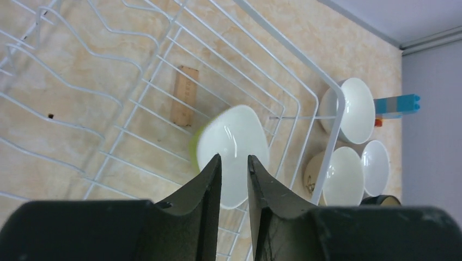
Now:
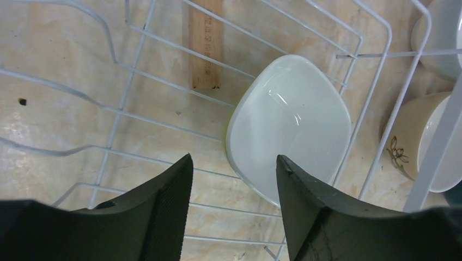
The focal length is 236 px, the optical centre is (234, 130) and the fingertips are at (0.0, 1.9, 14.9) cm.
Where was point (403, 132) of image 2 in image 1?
[314, 172]
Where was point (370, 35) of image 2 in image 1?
[291, 107]
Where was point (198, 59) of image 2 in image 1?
[179, 105]
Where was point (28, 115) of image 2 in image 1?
[51, 126]
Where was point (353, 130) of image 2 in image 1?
[277, 169]
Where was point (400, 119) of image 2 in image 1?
[313, 163]
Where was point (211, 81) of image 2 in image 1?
[186, 121]
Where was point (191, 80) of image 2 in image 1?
[172, 118]
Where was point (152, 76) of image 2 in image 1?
[149, 110]
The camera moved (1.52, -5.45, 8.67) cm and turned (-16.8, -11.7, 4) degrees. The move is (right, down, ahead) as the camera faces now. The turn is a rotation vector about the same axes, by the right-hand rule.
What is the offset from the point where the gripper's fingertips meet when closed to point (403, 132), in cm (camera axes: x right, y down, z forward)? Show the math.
Match in image 1: (314, 172)
Lens distortion: small
Corrected for the turn = (314, 172) rotated by (16.8, 11.7, -4) degrees = (373, 95)
Disparity in y = 95 − 132 = -37 px
Pixels from centre = 95 − 130 = -35 px
Depth = (focal length × move down − pixels from centre × move ahead) ÷ disparity = (236 × (-5.45) − (-35) × 8.67) ÷ (-37) = (-1286.2 − (-303.45)) ÷ (-37) = -982.75 ÷ (-37) = 26.6 cm
Right of the camera ≈ 19.2 cm
Down from the camera ≈ 0.2 cm
From the fingertips = (right, down, depth) − fingertips = (19.2, 0.2, 26.6) − (0.0, 1.9, 14.9) = (19.2, -1.7, 11.7) cm
Between the fingers? no
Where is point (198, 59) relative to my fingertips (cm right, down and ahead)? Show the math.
Match in image 1: (179, 105)
Lens distortion: small
Corrected for the turn = (179, 105) rotated by (16.8, 11.7, -4) degrees = (222, 35)
Disparity in x = 222 − 198 = 24 px
Pixels from centre = 222 − 234 = -12 px
Depth = (focal length × move right − pixels from centre × move ahead) ÷ disparity = (236 × 1.52 − (-12) × 8.67) ÷ 24 = (358.72 − (-104.04)) ÷ 24 = 462.76 ÷ 24 = 19.3 cm
Right of the camera = (x − centre x) × depth ÷ focal length = (198 − 234) × 19.3 ÷ 236 = -2.9 cm
Down from the camera = (y − centre y) × depth ÷ focal length = (59 − 130) × 19.3 ÷ 236 = -5.8 cm
From the fingertips = (right, down, depth) − fingertips = (-2.9, -5.8, 19.3) − (0.0, 1.9, 14.9) = (-2.9, -7.7, 4.4) cm
Between the fingers? no
